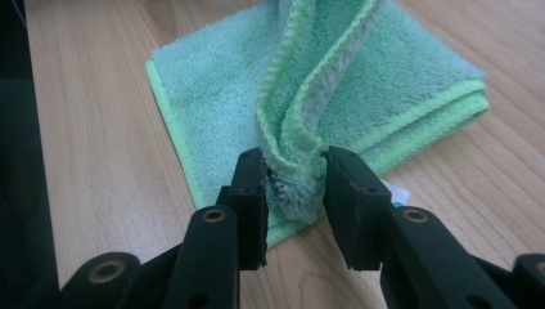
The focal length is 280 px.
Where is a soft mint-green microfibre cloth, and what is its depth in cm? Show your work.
Location: (400, 94)
Endpoints: (181, 162), (440, 42)
Size in the image = sqrt((440 - 181)^2 + (162 - 42)^2) = 285 px
True size: about 13.2 cm
Depth = focal length * true size / size in the image = 280 * 13.2 / 285 = 13.0 cm
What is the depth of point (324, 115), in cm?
11.3
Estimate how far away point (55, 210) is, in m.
0.14
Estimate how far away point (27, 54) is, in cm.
21.3
